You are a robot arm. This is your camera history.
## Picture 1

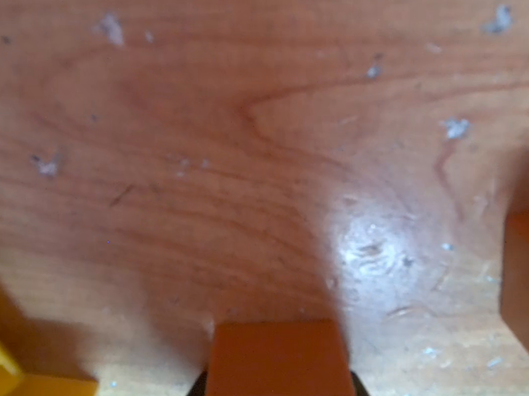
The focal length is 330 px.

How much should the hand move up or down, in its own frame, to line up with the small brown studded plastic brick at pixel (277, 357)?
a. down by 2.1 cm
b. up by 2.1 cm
b
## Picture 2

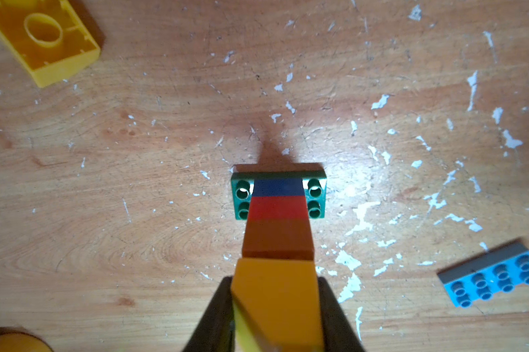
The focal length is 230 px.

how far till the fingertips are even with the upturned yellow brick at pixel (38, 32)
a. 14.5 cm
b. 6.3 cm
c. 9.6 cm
b
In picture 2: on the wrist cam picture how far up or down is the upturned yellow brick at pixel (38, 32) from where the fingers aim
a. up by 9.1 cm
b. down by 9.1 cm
a
